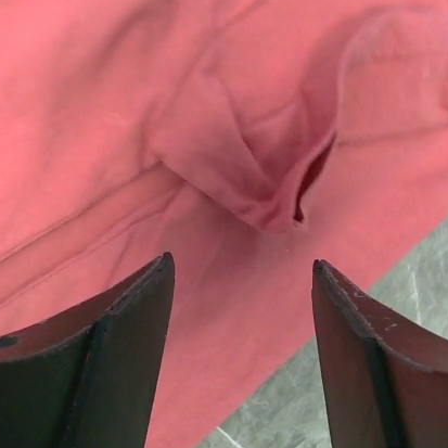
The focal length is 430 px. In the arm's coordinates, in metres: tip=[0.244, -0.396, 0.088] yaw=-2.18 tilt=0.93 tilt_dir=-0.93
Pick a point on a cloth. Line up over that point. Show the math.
Cloth: pixel (252, 116)
Where the gripper would land: (194, 249)
Offset right in the picture ≈ 0.027 m
Offset up in the picture ≈ 0.068 m
Picture right, in the arm's axes = (cos(yaw), sin(yaw)) = (cos(-2.18), sin(-2.18)) = (-0.572, -0.820)
Picture up, in the arm's axes = (-sin(yaw), cos(yaw)) = (0.820, -0.572)
Move = offset right · picture right + offset up · picture up = 0.027 · (-0.572, -0.820) + 0.068 · (0.820, -0.572) = (0.040, -0.061) m
Target = tip + move = (0.244, -0.396) + (0.040, -0.061) = (0.284, -0.457) m
Length of the move = √(0.040² + (-0.061)²) = 0.073 m
Lined up before the move (within 0.02 m)? 0.073 ≥ 0.02, so no
